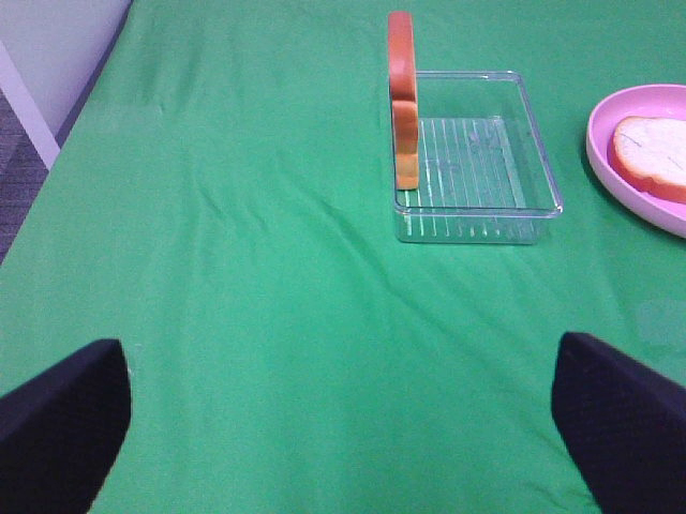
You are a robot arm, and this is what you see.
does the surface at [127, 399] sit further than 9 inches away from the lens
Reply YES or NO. NO.
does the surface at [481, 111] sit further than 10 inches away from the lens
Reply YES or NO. YES.
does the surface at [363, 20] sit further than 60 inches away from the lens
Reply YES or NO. NO.
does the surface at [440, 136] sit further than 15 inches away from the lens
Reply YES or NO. YES.
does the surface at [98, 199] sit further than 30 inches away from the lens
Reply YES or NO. NO.
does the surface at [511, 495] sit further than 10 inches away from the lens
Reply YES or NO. YES.
